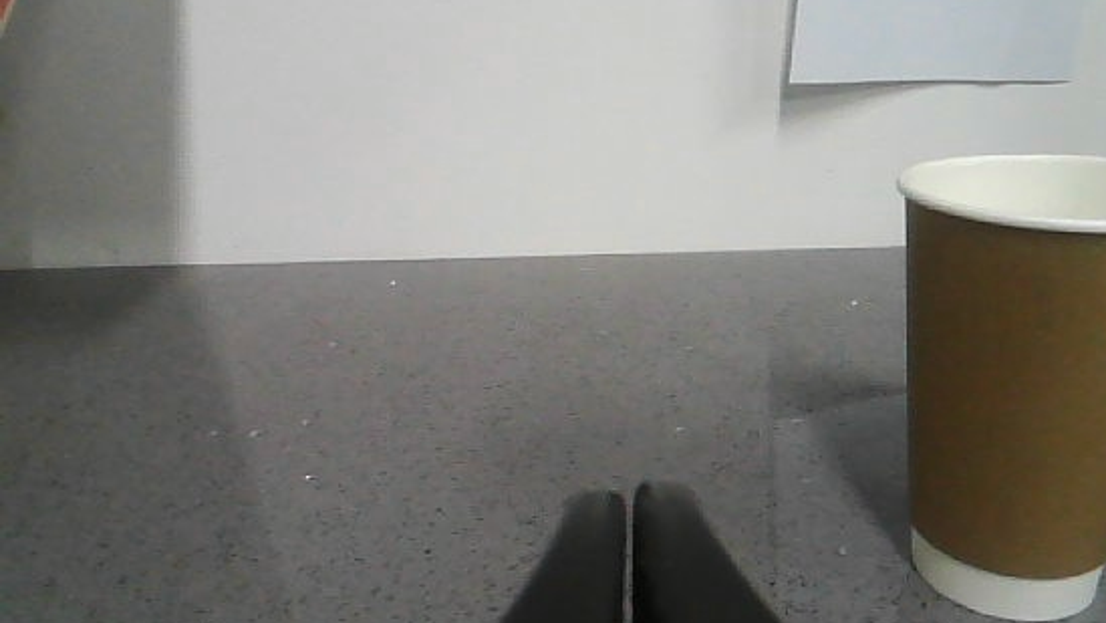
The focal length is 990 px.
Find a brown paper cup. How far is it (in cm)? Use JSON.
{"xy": [1050, 263], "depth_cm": 26.3}
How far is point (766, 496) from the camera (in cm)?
37.6
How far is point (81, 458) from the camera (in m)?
0.406
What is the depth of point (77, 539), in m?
0.350
